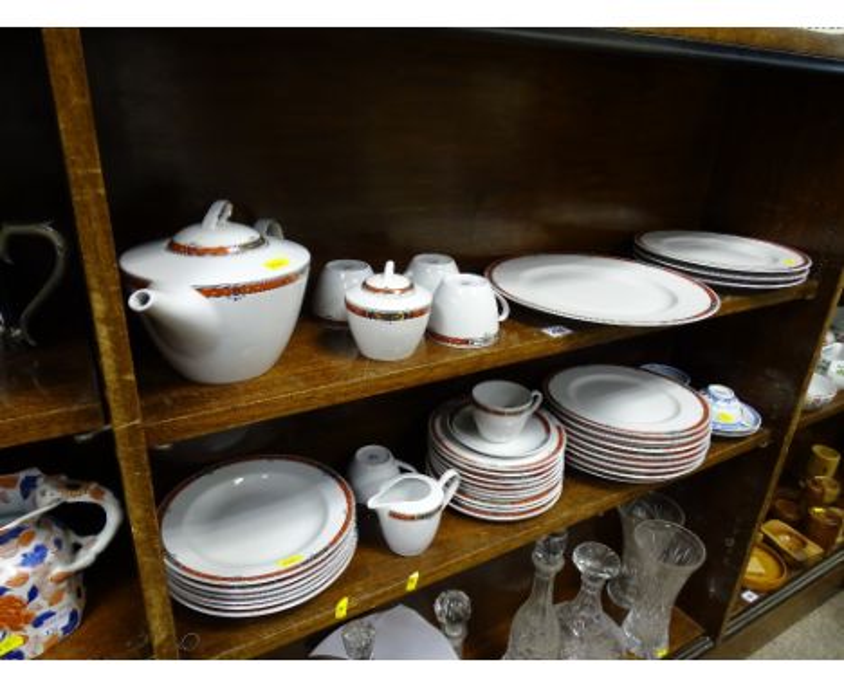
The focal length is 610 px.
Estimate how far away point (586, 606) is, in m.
1.329
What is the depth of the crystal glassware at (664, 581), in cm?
134.3
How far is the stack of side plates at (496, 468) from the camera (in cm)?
96.2
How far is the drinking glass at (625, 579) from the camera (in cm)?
140.3
